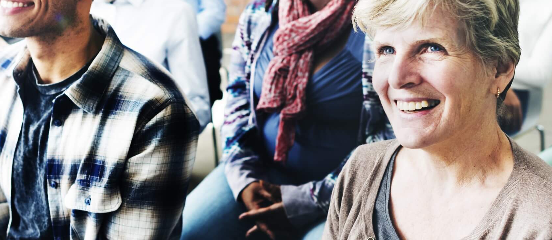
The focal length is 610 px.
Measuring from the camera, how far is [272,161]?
1814mm

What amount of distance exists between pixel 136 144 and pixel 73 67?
0.23m

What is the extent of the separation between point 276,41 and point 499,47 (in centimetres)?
82

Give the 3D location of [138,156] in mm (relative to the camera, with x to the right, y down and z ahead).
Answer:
(-274, 72, 1194)

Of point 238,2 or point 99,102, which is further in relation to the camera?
point 238,2

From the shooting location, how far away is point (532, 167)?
1.00 meters

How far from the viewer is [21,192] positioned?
4.31 ft

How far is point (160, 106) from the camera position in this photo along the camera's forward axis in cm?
121

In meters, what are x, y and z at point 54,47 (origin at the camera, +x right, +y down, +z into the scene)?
(-0.46, -0.15, 1.23)

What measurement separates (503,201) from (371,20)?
35 cm

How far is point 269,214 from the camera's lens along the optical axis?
1690 mm

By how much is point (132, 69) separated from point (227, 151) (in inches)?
25.4

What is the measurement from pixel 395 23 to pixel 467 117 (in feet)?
0.61

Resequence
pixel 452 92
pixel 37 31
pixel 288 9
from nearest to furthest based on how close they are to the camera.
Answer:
1. pixel 452 92
2. pixel 37 31
3. pixel 288 9

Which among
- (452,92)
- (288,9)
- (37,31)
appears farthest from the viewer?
(288,9)

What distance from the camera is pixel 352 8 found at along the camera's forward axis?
165 cm

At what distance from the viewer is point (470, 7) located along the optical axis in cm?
96

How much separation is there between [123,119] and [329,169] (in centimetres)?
74

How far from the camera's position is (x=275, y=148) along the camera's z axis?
5.87 ft

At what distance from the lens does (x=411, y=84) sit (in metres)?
1.00

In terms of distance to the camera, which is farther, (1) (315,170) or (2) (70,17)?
(1) (315,170)

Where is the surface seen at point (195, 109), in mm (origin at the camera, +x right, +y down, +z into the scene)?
(-251, -33, 1881)

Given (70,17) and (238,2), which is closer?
(70,17)
